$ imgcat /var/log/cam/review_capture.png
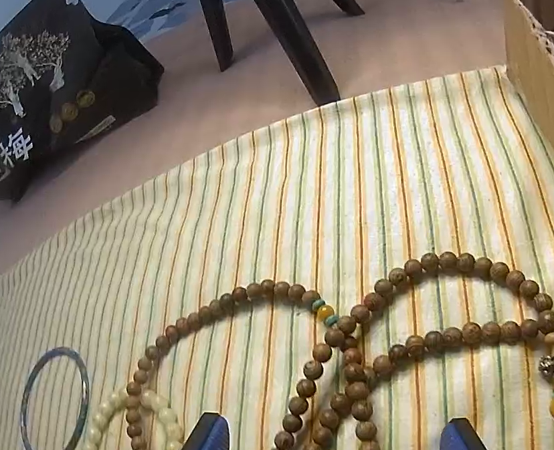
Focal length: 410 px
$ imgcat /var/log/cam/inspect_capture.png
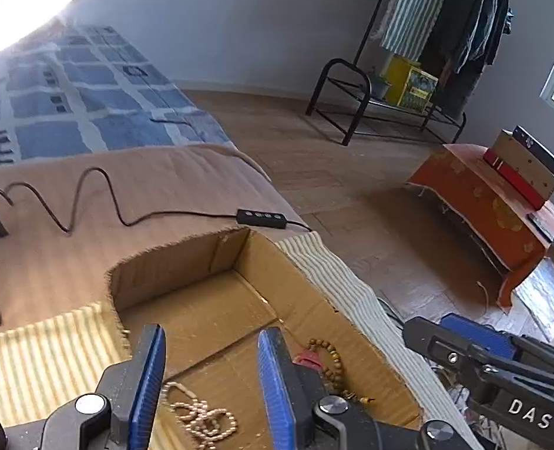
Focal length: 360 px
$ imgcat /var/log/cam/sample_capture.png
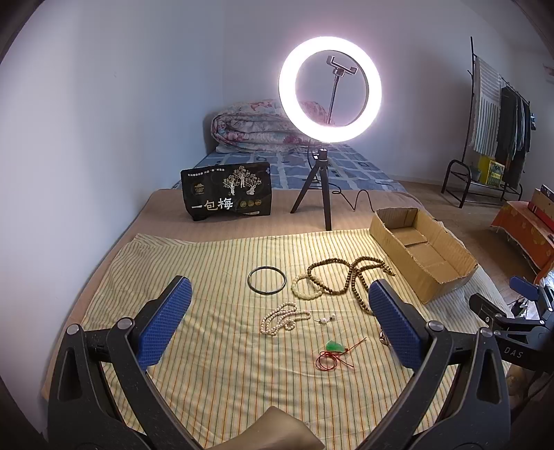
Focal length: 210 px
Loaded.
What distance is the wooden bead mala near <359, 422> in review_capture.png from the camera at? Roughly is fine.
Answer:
~0.12 metres
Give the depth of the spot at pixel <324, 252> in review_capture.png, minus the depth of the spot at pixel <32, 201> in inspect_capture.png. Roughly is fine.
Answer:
-0.20 metres
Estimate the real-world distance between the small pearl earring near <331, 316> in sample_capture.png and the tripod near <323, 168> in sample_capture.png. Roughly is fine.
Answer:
~0.35 metres
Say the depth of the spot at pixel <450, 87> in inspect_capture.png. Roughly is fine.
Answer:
~2.14 metres
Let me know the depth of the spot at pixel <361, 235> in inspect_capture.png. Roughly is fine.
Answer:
~1.21 metres
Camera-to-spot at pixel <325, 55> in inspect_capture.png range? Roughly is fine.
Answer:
~2.03 metres
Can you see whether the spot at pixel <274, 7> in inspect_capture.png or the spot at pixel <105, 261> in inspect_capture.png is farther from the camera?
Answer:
the spot at pixel <274, 7> in inspect_capture.png
